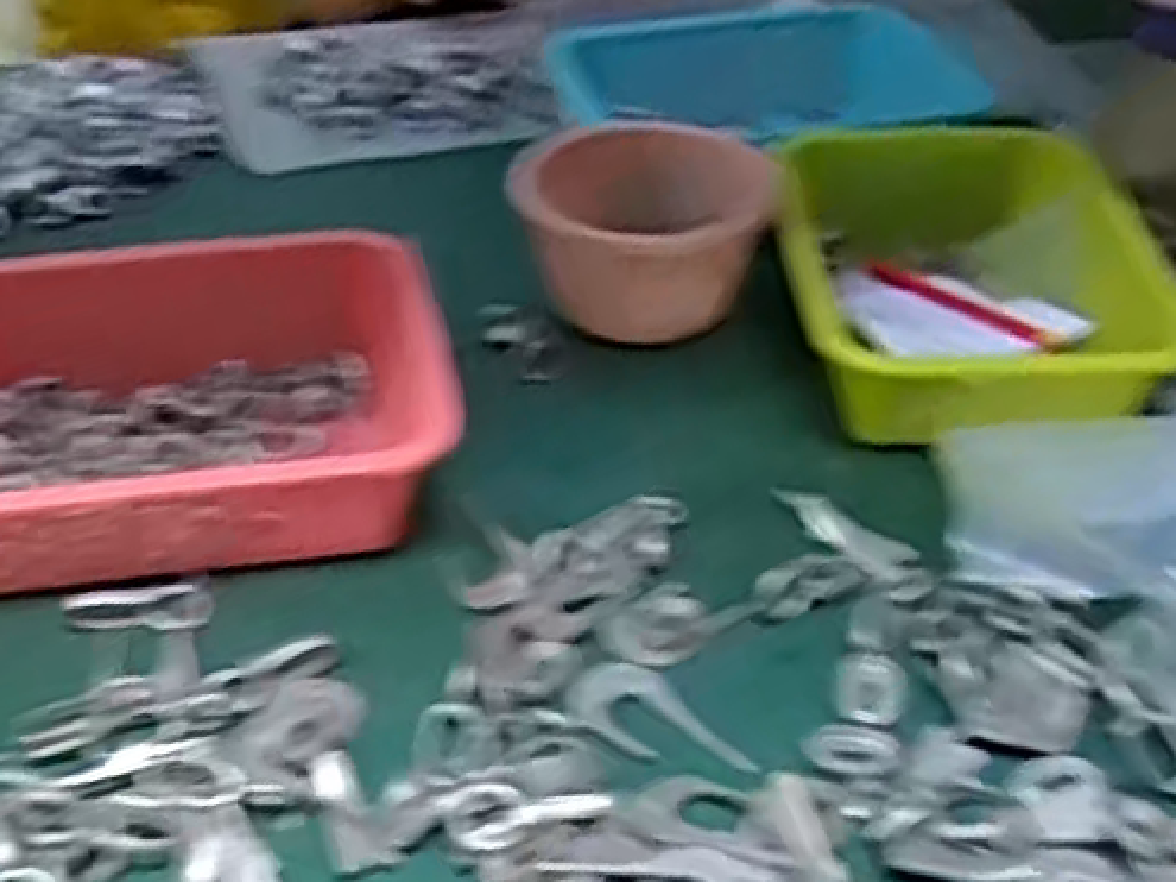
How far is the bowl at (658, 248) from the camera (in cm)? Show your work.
Opposite edges: (503, 186), (781, 186)
Real size ≈ 16.6 cm
Size in pixels = 781 - 503 = 278 px
Focal length ≈ 1440 px
Depth = focal length · real size / size in pixels = 1440 · 16.6 / 278 = 86.0 cm
